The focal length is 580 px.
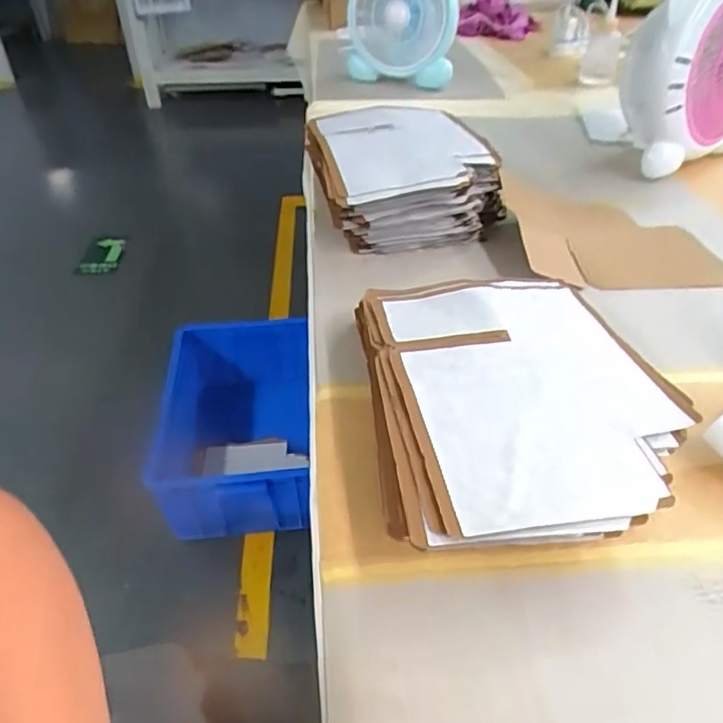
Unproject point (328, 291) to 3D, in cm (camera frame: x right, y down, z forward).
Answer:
(-3.5, -7.4, 60.7)

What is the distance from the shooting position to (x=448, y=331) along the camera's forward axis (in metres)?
0.46

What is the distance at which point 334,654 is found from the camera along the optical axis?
31.5 centimetres

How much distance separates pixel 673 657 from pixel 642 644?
1.7cm

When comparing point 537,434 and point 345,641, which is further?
point 537,434

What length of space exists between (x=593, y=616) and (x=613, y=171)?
721 mm

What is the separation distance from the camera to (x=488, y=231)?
2.314 feet

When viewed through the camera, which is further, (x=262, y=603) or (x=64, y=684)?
(x=262, y=603)

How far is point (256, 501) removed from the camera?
3.715 feet

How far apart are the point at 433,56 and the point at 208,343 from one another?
848mm

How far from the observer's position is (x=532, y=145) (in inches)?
35.20

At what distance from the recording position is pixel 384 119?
720 millimetres

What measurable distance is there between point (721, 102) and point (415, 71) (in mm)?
513

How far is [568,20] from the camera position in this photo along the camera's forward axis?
122.9 cm

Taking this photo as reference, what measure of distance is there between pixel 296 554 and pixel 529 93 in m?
0.98

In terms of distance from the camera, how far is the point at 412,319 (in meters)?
0.48

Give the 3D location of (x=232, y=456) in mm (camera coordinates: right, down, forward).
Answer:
(-293, 215, 1317)

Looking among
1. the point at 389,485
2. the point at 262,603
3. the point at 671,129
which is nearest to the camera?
the point at 389,485

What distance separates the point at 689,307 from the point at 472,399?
338 millimetres

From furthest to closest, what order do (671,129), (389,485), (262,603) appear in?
(262,603)
(671,129)
(389,485)

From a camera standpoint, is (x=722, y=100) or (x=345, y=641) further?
(x=722, y=100)

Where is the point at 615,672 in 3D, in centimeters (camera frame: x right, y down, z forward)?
(13.9, 17.0, 31.6)

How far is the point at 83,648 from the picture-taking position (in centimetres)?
24.1
